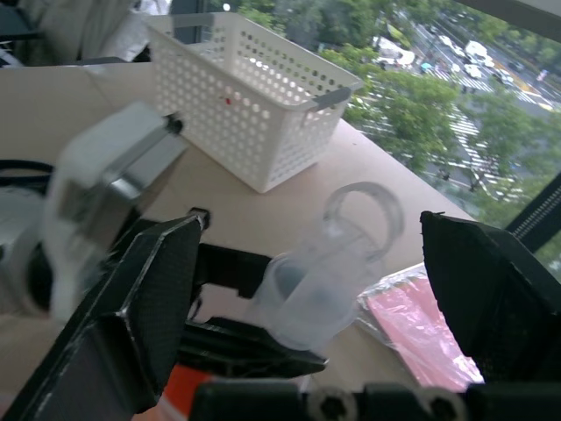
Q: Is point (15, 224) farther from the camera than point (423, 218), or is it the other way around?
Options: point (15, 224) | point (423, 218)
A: point (15, 224)
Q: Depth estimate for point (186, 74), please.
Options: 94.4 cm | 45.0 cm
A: 45.0 cm
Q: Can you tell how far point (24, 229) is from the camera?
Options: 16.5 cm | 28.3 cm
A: 16.5 cm
